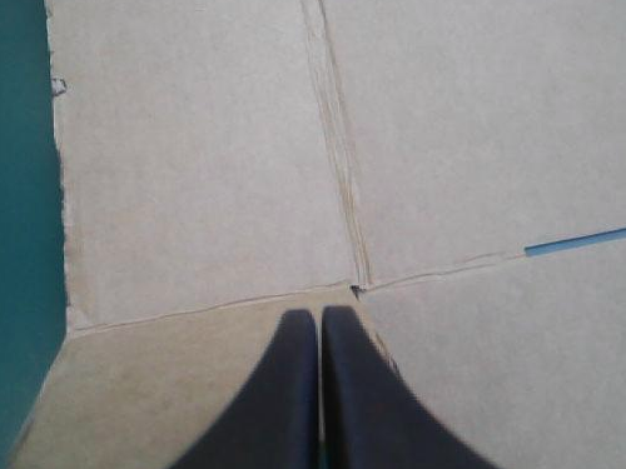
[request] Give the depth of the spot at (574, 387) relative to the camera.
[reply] The spot at (574, 387) has a depth from the camera of 20.5 centimetres.
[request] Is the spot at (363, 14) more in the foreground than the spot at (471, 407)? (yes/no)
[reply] No.
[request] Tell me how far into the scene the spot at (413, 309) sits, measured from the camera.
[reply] The range from the camera to the spot at (413, 309) is 21.4 centimetres.
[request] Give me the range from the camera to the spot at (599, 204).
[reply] Looking through the camera, the spot at (599, 204) is about 21.7 centimetres away.
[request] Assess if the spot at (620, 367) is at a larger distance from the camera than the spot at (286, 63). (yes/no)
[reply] No.
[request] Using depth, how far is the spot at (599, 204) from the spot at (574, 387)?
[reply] The straight-line distance between the spot at (599, 204) and the spot at (574, 387) is 6.3 centimetres.
